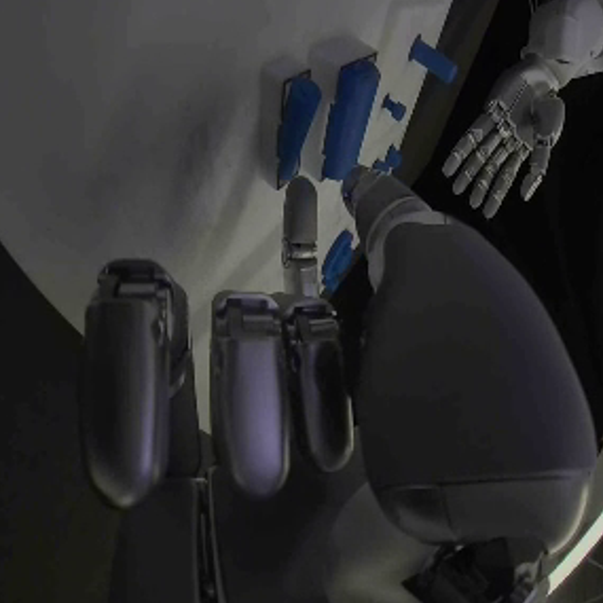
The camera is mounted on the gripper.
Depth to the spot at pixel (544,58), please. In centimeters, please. 20.5 cm
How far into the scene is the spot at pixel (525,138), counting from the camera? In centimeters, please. 25.4 cm
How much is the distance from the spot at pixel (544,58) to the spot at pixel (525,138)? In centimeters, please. 9.0 cm
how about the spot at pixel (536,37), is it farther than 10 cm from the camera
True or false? true
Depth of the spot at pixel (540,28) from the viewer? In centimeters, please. 19.6 cm
